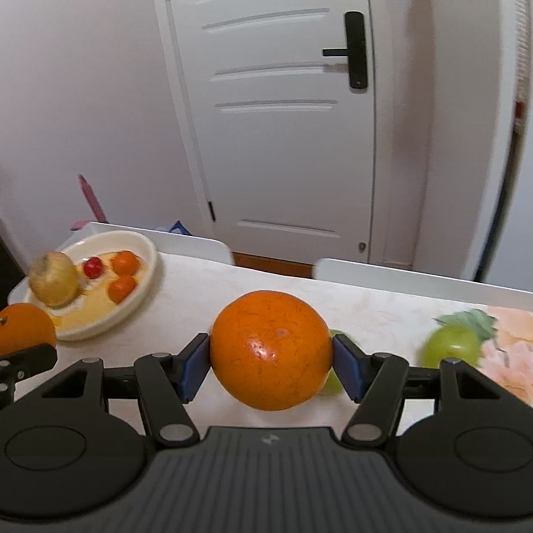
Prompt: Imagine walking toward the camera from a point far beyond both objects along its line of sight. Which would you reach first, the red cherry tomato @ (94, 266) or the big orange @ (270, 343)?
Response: the red cherry tomato

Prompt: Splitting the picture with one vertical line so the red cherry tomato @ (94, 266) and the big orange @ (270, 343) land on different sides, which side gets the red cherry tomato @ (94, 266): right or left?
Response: left

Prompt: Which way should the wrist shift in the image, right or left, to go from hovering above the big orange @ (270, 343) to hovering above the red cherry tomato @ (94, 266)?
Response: left

